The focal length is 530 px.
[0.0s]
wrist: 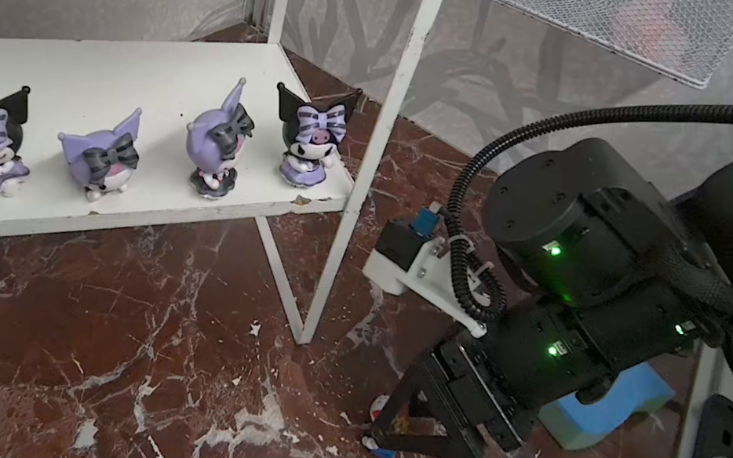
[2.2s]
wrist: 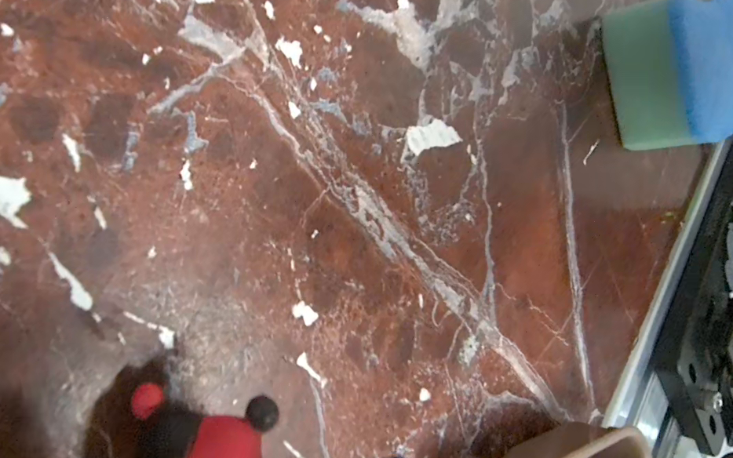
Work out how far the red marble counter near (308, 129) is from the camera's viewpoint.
Estimated at 14.6 centimetres.
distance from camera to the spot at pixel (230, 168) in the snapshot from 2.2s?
I'd estimate 12.8 centimetres.
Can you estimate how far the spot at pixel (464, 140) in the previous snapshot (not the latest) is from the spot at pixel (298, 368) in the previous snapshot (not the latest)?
I get 48.3 centimetres.
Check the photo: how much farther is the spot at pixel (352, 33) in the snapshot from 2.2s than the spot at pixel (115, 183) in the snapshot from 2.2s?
I'd say 5.1 centimetres.
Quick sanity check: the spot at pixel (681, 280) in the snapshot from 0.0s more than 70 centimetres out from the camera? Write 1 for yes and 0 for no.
0
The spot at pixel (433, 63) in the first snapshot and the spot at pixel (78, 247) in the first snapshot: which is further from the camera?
I'd go with the spot at pixel (433, 63) in the first snapshot.
